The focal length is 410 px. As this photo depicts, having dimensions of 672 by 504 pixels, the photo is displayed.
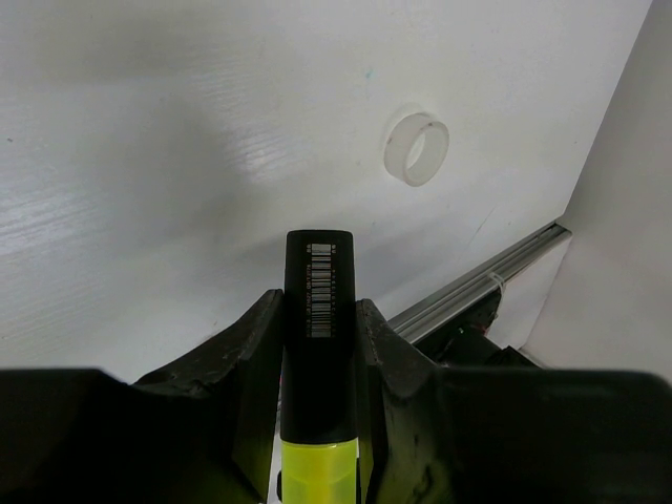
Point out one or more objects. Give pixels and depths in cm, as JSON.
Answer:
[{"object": "yellow highlighter", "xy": [318, 278], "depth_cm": 14.4}]

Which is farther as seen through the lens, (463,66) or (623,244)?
(623,244)

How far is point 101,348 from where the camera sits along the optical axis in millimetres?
239

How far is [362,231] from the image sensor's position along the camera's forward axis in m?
0.336

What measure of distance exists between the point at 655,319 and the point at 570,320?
5.34 inches

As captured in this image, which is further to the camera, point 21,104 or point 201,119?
point 201,119

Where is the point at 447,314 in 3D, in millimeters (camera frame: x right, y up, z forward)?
(143, -75, 526)

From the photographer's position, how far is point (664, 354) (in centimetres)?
63.2

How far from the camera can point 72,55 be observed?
16.3 cm

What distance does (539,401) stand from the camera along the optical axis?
3.2cm

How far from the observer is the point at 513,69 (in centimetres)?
35.4

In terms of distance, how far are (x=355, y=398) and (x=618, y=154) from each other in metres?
0.625

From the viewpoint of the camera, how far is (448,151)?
354mm

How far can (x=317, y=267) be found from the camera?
14.5cm

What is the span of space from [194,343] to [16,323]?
0.106 metres

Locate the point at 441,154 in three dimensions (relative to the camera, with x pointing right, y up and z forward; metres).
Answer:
(0.082, 0.079, 0.321)

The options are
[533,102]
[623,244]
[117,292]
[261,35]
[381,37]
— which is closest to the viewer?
[261,35]

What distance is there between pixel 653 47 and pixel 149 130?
1.989ft
